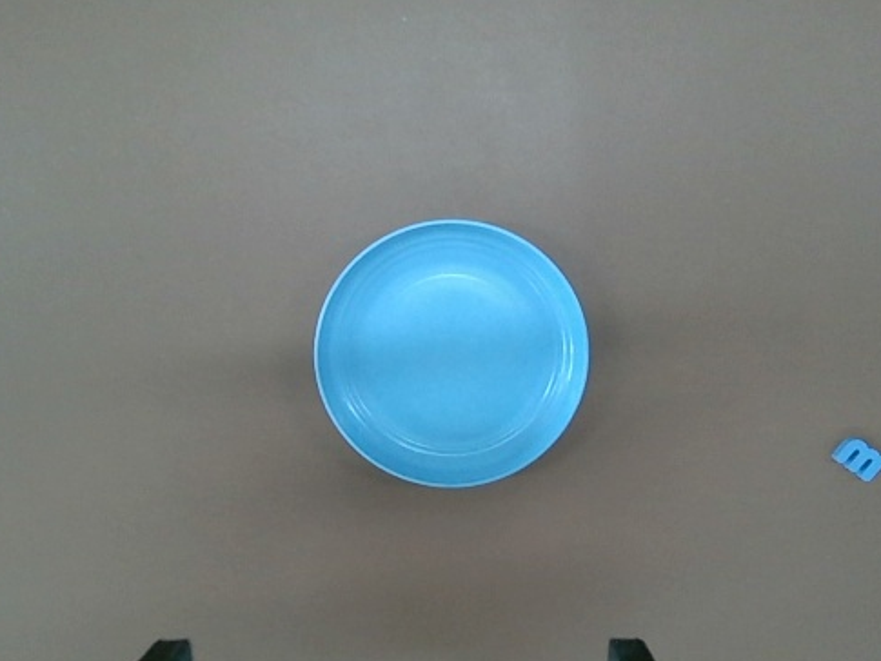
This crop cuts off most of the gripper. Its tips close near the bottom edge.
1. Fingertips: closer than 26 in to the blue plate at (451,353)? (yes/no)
yes
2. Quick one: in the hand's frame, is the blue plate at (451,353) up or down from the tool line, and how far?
up: 2.3 in
